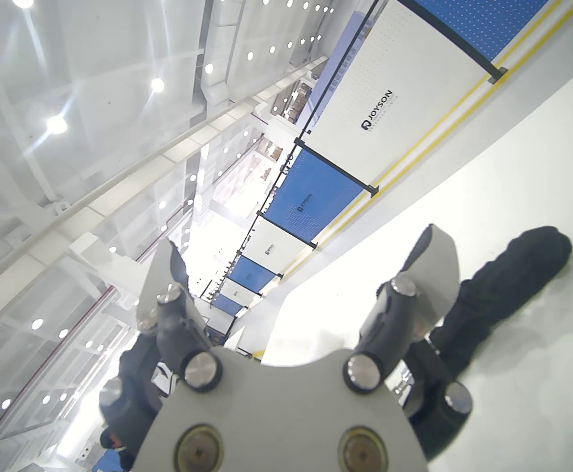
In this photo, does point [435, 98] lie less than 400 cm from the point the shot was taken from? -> Yes
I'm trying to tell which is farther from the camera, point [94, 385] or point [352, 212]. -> Point [94, 385]
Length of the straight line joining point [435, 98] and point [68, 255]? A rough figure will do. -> Roughly 532 cm
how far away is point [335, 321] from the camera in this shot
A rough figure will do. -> Roughly 42 cm
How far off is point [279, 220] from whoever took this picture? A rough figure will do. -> Roughly 362 cm
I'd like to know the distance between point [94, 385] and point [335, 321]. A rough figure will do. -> Roughly 756 cm
